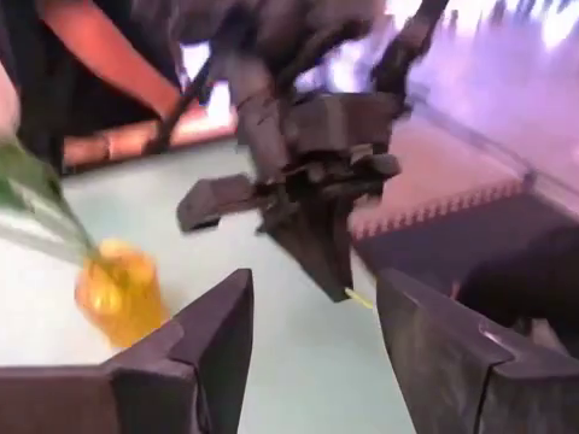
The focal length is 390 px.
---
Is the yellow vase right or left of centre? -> left
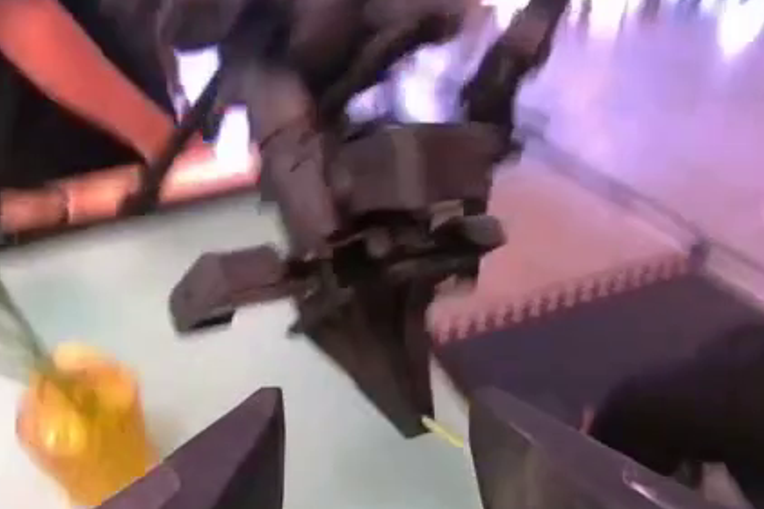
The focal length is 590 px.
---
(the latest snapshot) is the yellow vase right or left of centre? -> left
